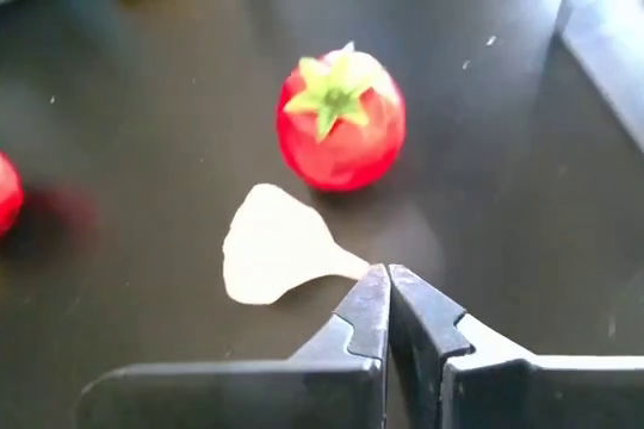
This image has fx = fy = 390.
The red fruit located at (341,111) — how wide is it in reality?
[a] 6.5 cm [b] 3.9 cm [c] 10.6 cm [d] 2.4 cm
-> a
